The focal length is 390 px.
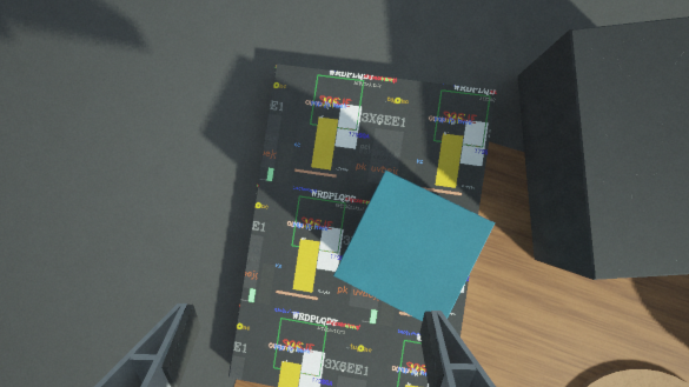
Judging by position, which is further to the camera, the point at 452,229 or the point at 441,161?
the point at 441,161

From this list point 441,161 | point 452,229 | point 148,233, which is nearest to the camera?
point 452,229

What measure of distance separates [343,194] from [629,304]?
0.187 metres

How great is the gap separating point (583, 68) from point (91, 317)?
12.90 inches

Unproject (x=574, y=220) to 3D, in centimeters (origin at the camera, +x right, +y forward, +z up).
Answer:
(11.2, 19.1, -1.3)

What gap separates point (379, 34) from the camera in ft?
0.838

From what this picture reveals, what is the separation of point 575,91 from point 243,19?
0.672ft

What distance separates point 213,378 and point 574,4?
0.334 metres

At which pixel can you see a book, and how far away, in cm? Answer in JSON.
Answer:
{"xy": [319, 215], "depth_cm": 24.1}

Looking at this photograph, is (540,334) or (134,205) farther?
(134,205)

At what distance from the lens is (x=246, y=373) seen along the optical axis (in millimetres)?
242

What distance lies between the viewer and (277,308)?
0.241m

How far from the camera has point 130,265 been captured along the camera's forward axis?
0.863 ft

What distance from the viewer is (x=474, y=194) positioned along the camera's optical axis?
23.5 cm

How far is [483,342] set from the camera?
245 millimetres

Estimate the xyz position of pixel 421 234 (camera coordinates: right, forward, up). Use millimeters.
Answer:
(36, 181, -19)

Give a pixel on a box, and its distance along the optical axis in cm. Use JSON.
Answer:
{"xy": [623, 149], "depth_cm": 17.9}

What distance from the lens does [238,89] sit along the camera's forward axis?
261mm

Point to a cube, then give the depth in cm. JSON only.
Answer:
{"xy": [413, 248], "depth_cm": 18.1}

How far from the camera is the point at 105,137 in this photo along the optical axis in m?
0.267
